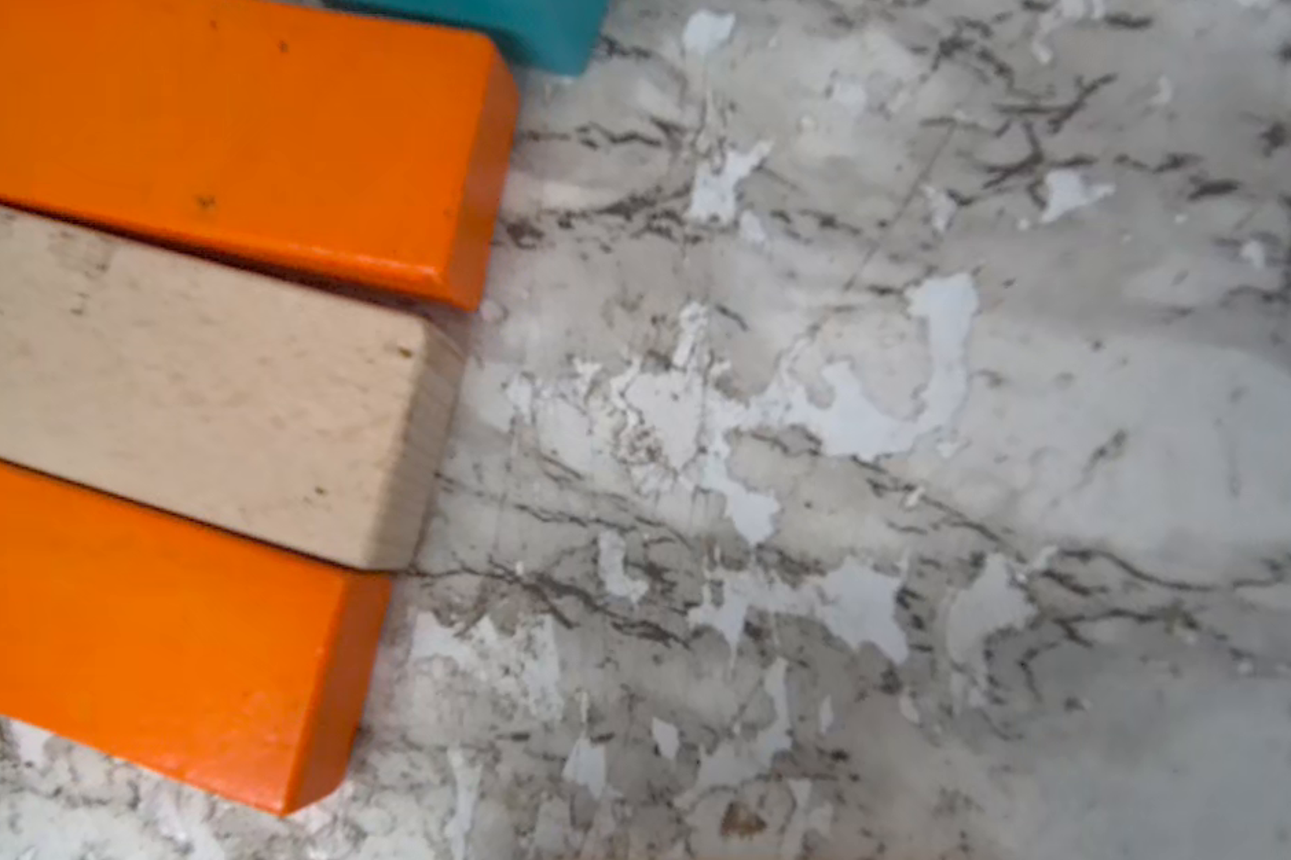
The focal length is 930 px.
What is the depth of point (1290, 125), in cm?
10.9
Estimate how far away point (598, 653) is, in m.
0.117
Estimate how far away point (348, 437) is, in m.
0.108
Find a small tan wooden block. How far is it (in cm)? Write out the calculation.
Position in the image: (252, 400)
Endpoints: (85, 484), (148, 247)
Apparent span = √((148 - 85)² + (484 - 247)²) = 245 px
Physical span ≈ 2.8 cm
Depth = focal length × physical span / apparent span = 930 × 2.8 / 245 = 10.6 cm
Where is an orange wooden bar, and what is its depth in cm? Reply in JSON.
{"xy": [288, 138], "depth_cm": 11.1}
